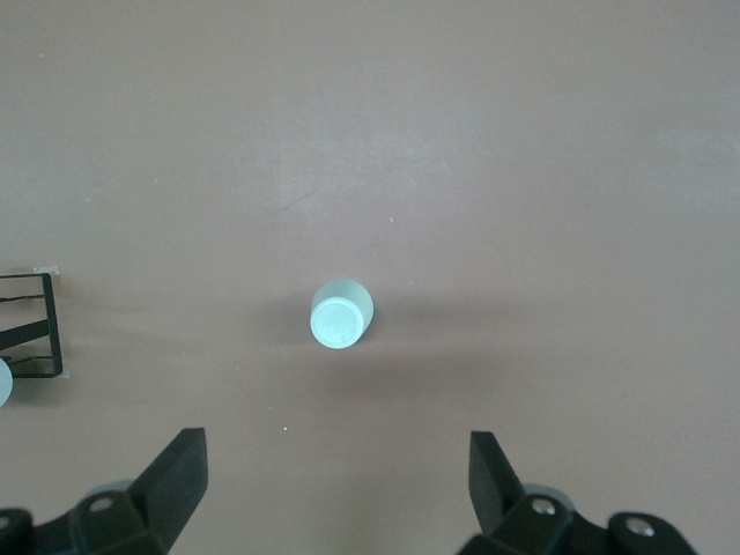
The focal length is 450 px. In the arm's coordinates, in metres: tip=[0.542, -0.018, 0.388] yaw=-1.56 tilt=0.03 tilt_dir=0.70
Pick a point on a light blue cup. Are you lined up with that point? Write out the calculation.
Light blue cup: at (342, 303)
Spot straight below the gripper: (366, 303)
Gap right in the image ≈ -0.024 m
Gap up in the image ≈ 0.006 m
Image right, in the arm's axes = (cos(yaw), sin(yaw)) = (cos(-1.56), sin(-1.56)) = (0.011, -1.000)
Image up, in the arm's axes = (-sin(yaw), cos(yaw)) = (1.000, 0.011)
Move = gap right · image right + gap up · image up = -0.024 · (0.011, -1.000) + 0.006 · (1.000, 0.011) = (0.006, 0.024) m
Goal = tip + move = (0.542, -0.018) + (0.006, 0.024) = (0.548, 0.006) m
Distance to move = √(0.006² + 0.024²) = 0.025 m
Lined up (within 0.02 m)? 0.025 ≥ 0.02, so no
